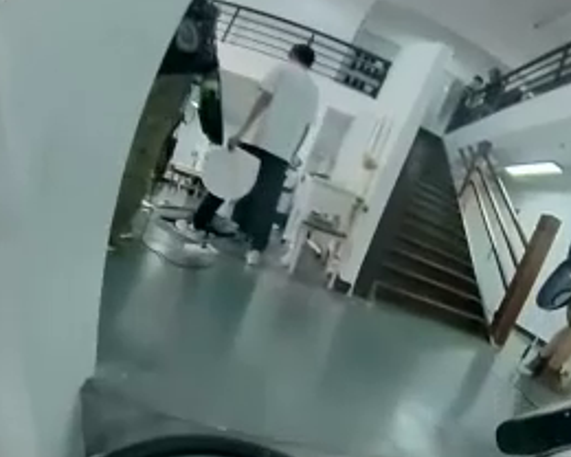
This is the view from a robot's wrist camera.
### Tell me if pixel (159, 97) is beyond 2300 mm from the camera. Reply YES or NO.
NO

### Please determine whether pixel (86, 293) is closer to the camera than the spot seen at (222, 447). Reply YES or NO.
NO

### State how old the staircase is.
Can't tell from the photo.

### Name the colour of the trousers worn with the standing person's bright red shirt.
The trousers are dark, but the shirt is white.

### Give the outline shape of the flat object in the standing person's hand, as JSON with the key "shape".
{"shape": "rounded"}

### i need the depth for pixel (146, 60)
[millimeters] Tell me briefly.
The camera is separated from pixel (146, 60) by 662 mm.

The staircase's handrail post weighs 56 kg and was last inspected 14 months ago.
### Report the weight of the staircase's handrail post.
56 kg

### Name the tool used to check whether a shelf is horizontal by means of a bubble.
A spirit level

